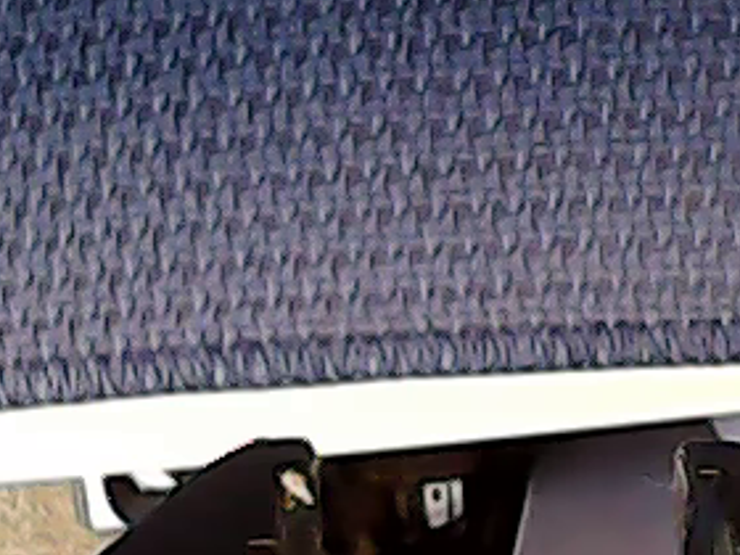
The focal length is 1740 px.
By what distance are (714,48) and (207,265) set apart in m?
0.11

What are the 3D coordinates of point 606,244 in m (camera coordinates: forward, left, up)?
(0.336, -0.046, 0.006)

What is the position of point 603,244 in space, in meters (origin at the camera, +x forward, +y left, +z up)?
(0.336, -0.045, 0.006)

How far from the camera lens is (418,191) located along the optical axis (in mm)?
337

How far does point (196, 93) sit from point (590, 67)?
7.6 centimetres

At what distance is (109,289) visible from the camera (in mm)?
347

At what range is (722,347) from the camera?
339 mm

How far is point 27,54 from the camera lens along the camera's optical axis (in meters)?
0.34

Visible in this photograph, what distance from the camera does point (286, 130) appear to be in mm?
338

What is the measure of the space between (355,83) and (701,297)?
7.9 centimetres

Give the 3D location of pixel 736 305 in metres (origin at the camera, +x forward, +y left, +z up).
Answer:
(0.337, -0.072, -0.006)

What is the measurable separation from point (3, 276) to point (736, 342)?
0.15 meters

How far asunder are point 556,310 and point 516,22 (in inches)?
2.24

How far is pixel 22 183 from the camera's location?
0.34 meters

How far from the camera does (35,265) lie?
34.8 cm

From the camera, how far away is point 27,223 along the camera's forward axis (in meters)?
0.35

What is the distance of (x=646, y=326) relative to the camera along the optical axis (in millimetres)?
340

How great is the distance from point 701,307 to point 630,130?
3.8 centimetres
